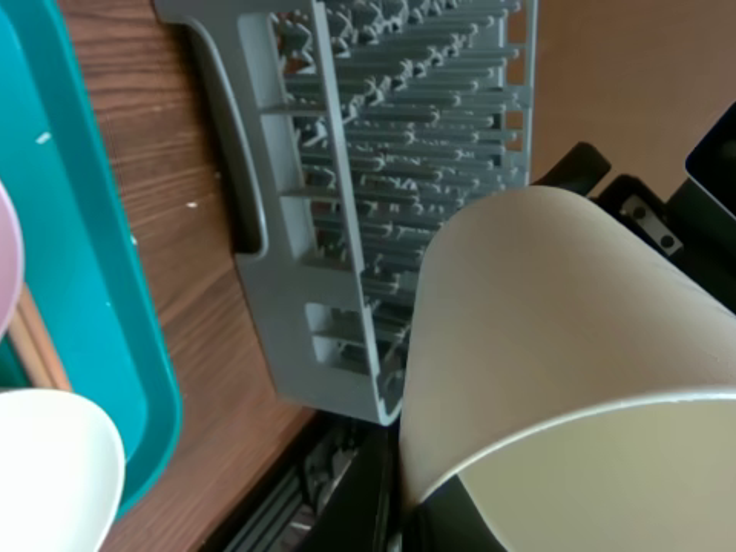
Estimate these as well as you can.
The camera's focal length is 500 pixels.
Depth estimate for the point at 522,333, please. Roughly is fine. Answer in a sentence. Measured from the camera, the point at 522,333 is 8 cm away.
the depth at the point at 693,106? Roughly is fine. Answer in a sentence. Seen from the camera, the point at 693,106 lies at a depth of 70 cm.
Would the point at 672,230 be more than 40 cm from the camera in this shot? no
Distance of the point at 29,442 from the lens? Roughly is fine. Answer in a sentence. Relative to the camera, the point at 29,442 sits at a depth of 22 cm.
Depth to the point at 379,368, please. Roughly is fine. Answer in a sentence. As far as I can tell, the point at 379,368 is 39 cm from the camera.
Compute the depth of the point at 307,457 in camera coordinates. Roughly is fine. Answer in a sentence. The distance between the camera and the point at 307,457 comes out to 46 cm.
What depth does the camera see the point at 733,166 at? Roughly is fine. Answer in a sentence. From the viewpoint of this photo, the point at 733,166 is 20 cm away.
